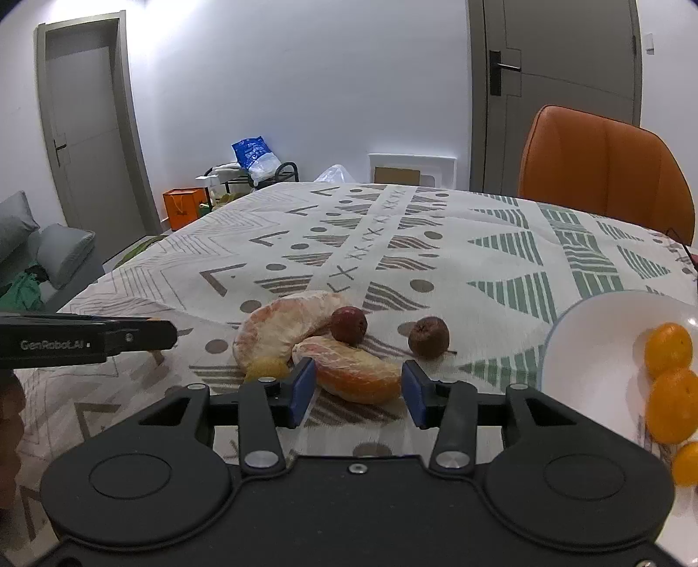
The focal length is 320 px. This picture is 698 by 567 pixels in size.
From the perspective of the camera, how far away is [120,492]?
0.037m

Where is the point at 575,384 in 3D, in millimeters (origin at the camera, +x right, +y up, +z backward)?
(114, -51, -137)

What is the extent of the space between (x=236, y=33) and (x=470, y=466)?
7.526 ft

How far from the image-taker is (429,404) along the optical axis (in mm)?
91

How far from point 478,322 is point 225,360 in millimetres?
173

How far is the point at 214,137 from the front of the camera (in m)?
1.953

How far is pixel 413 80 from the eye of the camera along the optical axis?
1.367 m

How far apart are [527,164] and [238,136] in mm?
1912

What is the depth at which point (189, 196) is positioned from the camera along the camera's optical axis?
2.106 meters

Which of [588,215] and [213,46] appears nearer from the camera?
[588,215]

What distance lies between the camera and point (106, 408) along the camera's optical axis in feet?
0.518

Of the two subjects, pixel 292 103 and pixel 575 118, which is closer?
pixel 575 118

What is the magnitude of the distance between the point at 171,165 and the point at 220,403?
9.193 feet

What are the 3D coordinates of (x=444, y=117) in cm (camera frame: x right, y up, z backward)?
(42.9, 84.4, -141.6)

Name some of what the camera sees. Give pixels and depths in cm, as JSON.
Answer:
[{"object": "peeled pomelo wedge", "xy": [355, 371], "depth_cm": 16.3}]

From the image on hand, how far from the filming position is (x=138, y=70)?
1.698 m

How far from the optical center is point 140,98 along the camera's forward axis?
1.836 meters

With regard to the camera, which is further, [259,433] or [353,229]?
[353,229]
